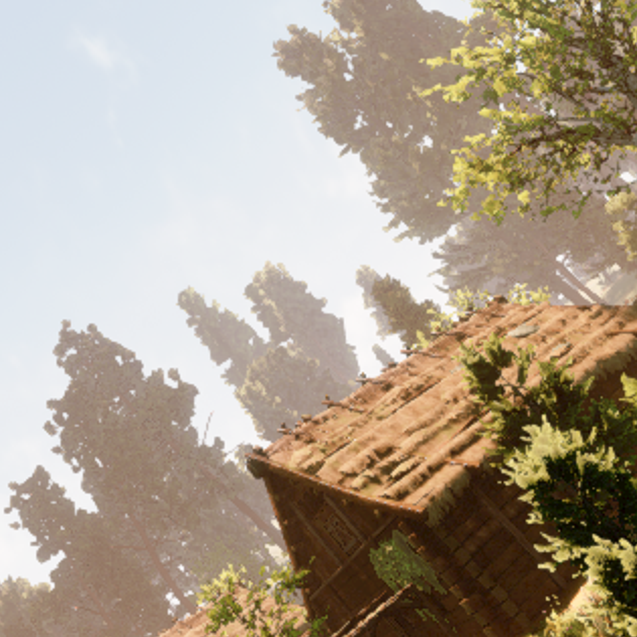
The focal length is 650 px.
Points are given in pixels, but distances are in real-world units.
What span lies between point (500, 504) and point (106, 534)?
64404 mm

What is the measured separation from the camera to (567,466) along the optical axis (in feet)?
19.8

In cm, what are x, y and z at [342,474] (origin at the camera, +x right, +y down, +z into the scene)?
(63, 429, 1700)

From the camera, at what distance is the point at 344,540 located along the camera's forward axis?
18.3 metres

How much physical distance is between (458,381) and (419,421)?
2.66 m

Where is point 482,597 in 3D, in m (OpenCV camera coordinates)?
(3.70, 6.37, 14.03)

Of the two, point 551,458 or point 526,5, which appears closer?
point 551,458

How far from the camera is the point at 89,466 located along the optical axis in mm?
69876

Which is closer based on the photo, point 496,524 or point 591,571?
point 591,571

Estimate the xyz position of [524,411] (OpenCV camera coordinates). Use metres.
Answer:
(4.57, 2.23, 14.77)

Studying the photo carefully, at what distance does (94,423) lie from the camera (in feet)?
250

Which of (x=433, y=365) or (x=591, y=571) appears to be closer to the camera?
(x=591, y=571)

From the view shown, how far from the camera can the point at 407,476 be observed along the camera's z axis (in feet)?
51.6

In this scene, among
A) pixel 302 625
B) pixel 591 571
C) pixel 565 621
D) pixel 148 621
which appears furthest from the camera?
pixel 148 621

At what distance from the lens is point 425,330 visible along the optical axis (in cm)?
5885

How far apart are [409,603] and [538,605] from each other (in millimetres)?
2900

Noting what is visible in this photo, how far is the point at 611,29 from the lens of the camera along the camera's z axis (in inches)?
894

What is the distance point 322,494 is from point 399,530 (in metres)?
2.67

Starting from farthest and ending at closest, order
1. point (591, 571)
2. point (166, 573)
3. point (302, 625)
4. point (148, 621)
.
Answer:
point (166, 573)
point (148, 621)
point (302, 625)
point (591, 571)

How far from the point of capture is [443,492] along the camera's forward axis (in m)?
15.1

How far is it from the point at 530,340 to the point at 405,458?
719cm

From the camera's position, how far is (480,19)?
88630 mm

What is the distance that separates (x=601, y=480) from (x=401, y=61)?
87.2 m
